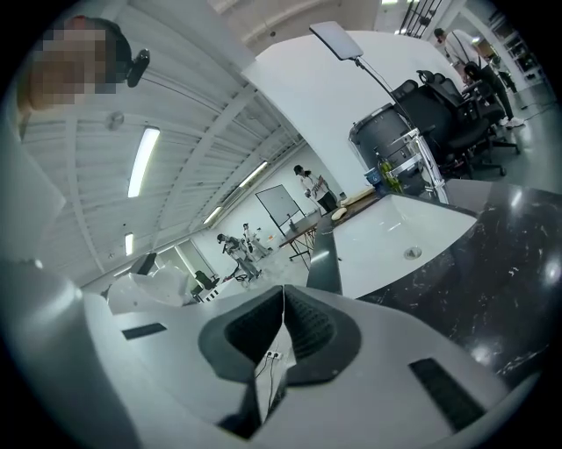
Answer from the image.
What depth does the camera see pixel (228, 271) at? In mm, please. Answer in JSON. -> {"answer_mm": 4644}
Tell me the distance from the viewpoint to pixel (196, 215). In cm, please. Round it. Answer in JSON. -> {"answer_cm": 439}
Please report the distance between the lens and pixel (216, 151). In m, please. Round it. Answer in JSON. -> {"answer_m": 2.52}
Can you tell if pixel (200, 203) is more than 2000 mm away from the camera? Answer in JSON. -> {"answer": true}
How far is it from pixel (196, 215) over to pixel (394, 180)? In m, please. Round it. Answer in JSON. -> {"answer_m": 5.38}
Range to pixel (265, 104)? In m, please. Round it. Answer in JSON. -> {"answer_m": 2.06}
